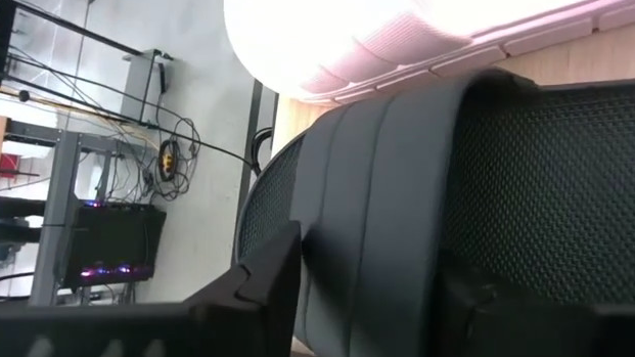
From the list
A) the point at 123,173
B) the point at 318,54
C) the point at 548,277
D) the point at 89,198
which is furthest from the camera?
the point at 123,173

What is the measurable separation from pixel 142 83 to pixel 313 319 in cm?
266.0

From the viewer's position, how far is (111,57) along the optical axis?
2904mm

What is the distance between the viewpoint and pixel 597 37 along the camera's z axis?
0.108 meters

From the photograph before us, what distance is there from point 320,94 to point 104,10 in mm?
4377

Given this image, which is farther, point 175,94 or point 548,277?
point 175,94

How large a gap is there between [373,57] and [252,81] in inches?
66.53

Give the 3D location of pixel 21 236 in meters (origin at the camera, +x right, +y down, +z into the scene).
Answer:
(-2.038, 0.402, 2.247)

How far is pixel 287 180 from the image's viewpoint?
0.446 feet

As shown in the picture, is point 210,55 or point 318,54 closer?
point 318,54

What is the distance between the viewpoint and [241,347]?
0.152 feet

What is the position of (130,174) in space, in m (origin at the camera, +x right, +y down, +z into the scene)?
(-1.314, -0.029, 2.308)

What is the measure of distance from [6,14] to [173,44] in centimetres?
87.0

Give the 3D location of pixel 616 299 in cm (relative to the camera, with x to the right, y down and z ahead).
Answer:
(7.0, 2.8, 7.6)

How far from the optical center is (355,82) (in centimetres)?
14.5

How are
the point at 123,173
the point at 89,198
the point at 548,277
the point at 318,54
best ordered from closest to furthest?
the point at 548,277, the point at 318,54, the point at 89,198, the point at 123,173

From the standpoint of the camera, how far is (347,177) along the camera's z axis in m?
0.097

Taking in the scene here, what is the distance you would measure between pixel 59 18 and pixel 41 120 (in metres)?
0.664

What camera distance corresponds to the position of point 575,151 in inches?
3.38

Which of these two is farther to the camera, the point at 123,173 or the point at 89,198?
the point at 123,173

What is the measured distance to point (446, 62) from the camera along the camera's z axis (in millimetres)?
125

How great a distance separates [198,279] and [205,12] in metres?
1.654

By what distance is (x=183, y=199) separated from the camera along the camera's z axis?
200.0 centimetres
